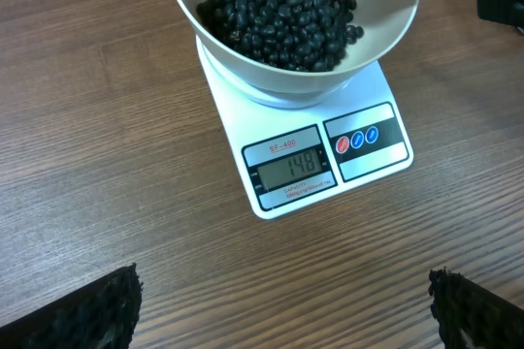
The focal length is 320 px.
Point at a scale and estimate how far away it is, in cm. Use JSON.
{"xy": [319, 143], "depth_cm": 26.7}
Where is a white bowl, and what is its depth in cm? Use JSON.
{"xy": [384, 15], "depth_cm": 24.3}
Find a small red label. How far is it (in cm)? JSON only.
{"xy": [343, 141], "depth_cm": 27.1}
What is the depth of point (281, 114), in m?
0.263
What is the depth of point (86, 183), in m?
0.251
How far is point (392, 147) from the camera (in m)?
0.279
